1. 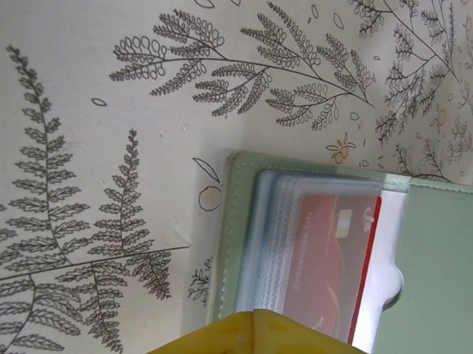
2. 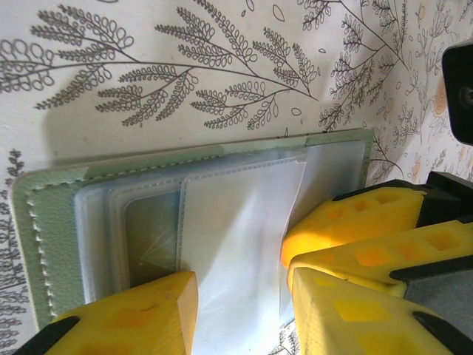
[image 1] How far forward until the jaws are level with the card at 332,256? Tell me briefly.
That'd be 3.2 cm.
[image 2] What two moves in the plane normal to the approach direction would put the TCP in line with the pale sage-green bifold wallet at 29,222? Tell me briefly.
The move is 5.1 cm left and 3.3 cm up.
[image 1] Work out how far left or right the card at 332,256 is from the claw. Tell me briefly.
Estimate: 2.9 cm right.
